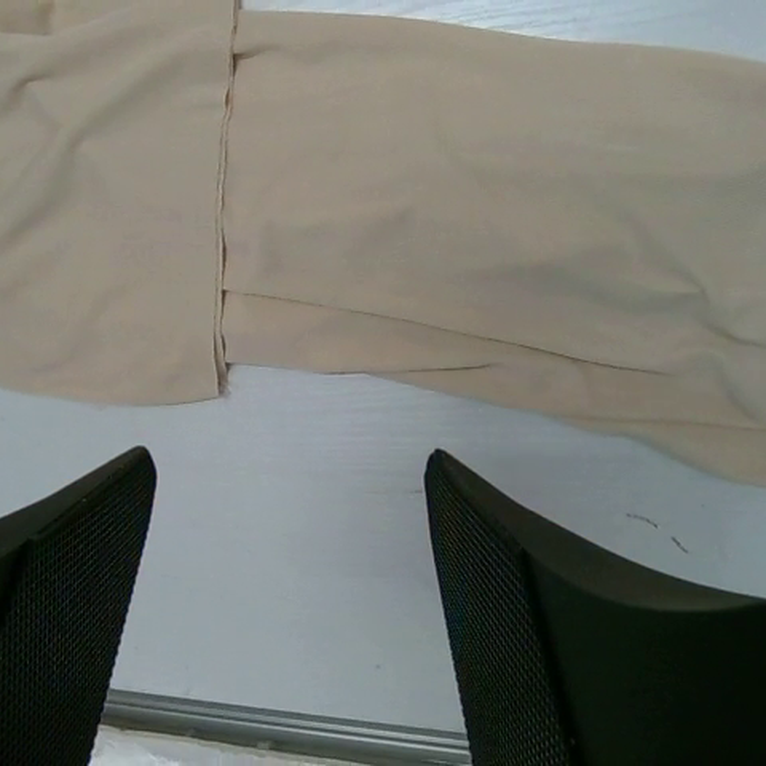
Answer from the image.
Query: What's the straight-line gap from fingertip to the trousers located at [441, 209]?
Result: About 18.6 centimetres straight-line.
